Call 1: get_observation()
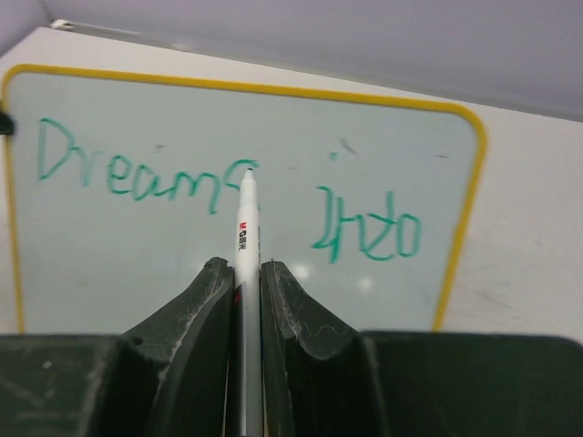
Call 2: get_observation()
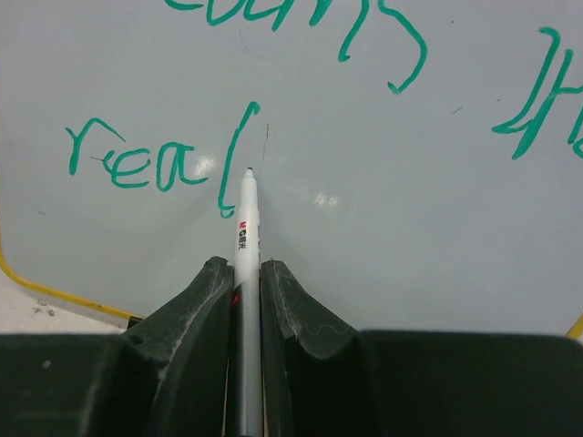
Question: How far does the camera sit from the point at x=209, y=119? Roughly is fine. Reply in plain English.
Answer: Along the camera's viewing axis, the point at x=209, y=119 is 0.19 m out.

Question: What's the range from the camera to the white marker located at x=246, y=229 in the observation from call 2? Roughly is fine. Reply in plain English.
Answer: The depth of the white marker located at x=246, y=229 in the observation from call 2 is 0.16 m.

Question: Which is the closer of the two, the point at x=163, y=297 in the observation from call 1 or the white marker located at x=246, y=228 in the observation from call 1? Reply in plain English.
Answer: Of the point at x=163, y=297 in the observation from call 1 and the white marker located at x=246, y=228 in the observation from call 1, nearest the camera position is the white marker located at x=246, y=228 in the observation from call 1.

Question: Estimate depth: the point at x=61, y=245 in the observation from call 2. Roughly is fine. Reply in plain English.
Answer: The estimated depth of the point at x=61, y=245 in the observation from call 2 from the camera is 0.23 m.

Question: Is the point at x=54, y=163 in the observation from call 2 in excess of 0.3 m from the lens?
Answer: No.

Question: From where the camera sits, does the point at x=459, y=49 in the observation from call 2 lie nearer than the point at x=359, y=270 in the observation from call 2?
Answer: Yes.

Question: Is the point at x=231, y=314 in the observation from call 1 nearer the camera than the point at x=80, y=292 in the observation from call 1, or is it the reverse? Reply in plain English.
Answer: Comparing the point at x=231, y=314 in the observation from call 1 and the point at x=80, y=292 in the observation from call 1, the smaller distance from the camera belongs to the point at x=231, y=314 in the observation from call 1.

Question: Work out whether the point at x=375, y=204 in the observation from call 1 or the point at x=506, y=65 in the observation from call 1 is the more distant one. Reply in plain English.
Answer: Looking at the point at x=375, y=204 in the observation from call 1 and the point at x=506, y=65 in the observation from call 1, the one further back is the point at x=506, y=65 in the observation from call 1.

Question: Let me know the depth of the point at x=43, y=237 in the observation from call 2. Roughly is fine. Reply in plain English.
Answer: From the lens, the point at x=43, y=237 in the observation from call 2 is about 0.23 m away.

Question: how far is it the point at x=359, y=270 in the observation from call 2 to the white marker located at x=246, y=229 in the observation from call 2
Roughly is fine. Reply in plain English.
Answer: The estimated distance from the white marker located at x=246, y=229 in the observation from call 2 to the point at x=359, y=270 in the observation from call 2 is 0.09 m.

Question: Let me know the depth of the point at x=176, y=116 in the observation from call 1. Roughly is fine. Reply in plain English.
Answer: In camera coordinates, the point at x=176, y=116 in the observation from call 1 has a depth of 0.27 m.

